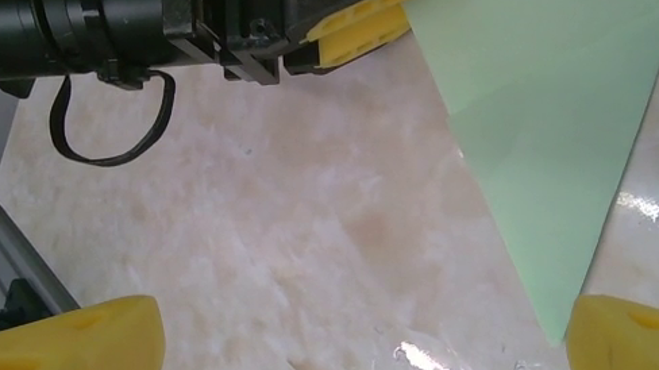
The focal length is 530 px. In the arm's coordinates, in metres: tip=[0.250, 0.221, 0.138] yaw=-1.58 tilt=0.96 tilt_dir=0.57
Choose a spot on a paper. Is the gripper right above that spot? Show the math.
Paper: pixel (544, 39)
Going straight down, the gripper lands at: (585, 301)
Offset right in the image ≈ -0.002 m
Offset up in the image ≈ 0.104 m
Image right, in the arm's axes = (cos(yaw), sin(yaw)) = (cos(-1.58), sin(-1.58)) = (-0.009, -1.000)
Image up, in the arm's axes = (-sin(yaw), cos(yaw)) = (1.000, -0.009)
Move = offset right × image right + offset up × image up = -0.002 × (-0.009, -1.000) + 0.104 × (1.000, -0.009) = (0.104, 0.001) m
Target = tip + move = (0.250, 0.221) + (0.104, 0.001) = (0.354, 0.222) m
Distance to move = √(0.104² + 0.001²) = 0.104 m
Lined up (within 0.02 m)? 0.104 ≥ 0.02, so no
